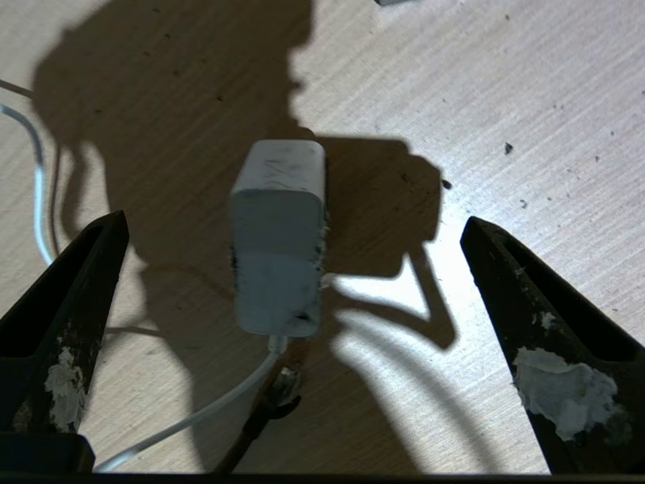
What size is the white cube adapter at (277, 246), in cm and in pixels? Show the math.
Real span ≈ 6.4 cm
Endpoints: (277, 140), (277, 335)
Span in the image = 335 − 140 = 195 px
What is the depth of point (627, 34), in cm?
14.8
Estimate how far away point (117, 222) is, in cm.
11.4
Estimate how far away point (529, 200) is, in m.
0.164
